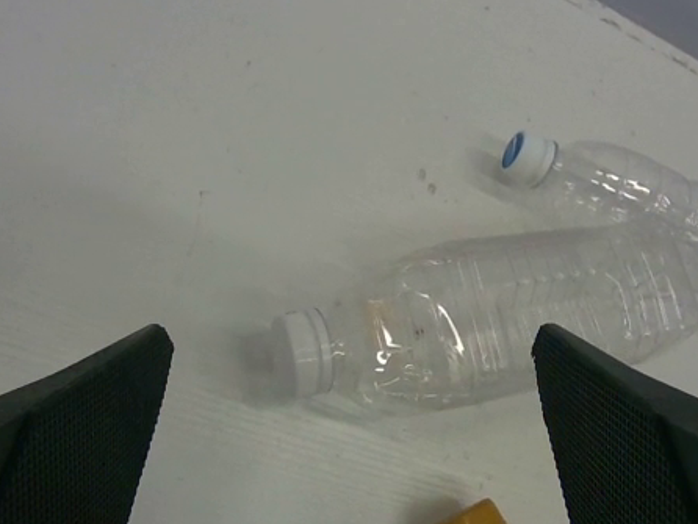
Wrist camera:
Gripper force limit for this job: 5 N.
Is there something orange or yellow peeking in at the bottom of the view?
Yes, there is.
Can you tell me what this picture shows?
Two clear, capped plastic bottles lie on a whitish surface, with dark gripper fingers at the lower left and right and a bit of something orange-yellow at the bottom edge.
Estimate how far from the lens the surface at 7,33 is. I need it in cm.
about 33.2 centimetres
Tell me the distance from the camera to the worktop at 180,122. I need it in cm.
about 34.7 centimetres
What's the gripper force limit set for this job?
5 N
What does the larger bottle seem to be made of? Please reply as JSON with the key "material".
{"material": "clear plastic"}
How much distance separates the camera from the surface at 611,218? I need it in cm.
about 37.5 centimetres
which is nearer, the surface at 537,127 or the surface at 370,488
the surface at 370,488
